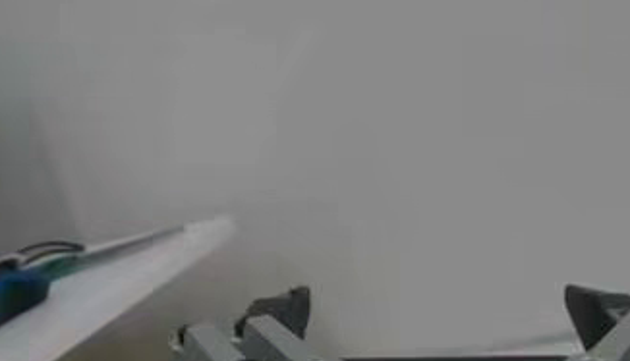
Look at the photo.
is the point at (439, 172) closer than 0.4m to the camera
No.
How much distance lies between the point at (389, 346) and the point at (196, 62), point to point? No need to be exact.
0.39m.
Say the depth of the point at (306, 246). No need to be exact.
0.73m.
The point at (439, 172) from the point at (513, 35), distance? No need to be exact.
0.16m.
